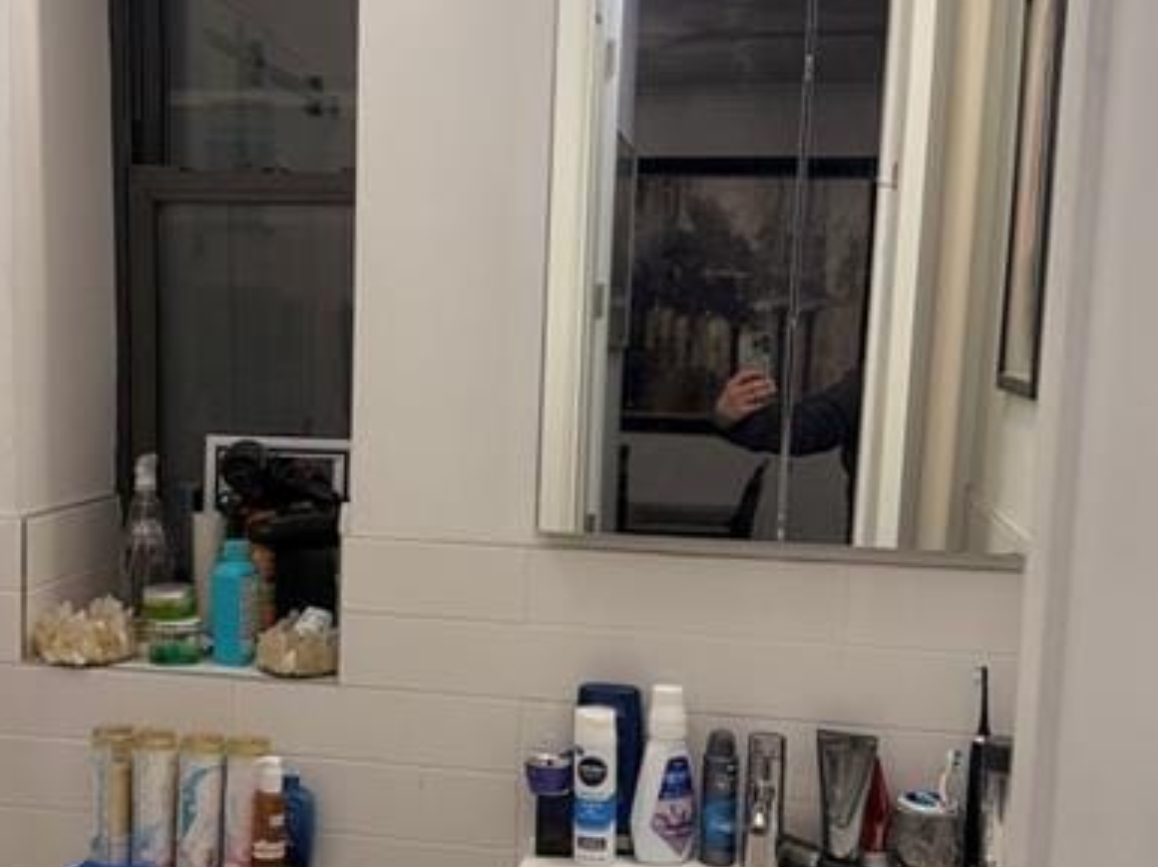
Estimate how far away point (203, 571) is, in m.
2.22
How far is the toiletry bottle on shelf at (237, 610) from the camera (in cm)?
211.9
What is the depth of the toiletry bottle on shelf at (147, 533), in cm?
225.4
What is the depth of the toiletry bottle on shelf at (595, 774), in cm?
189.2
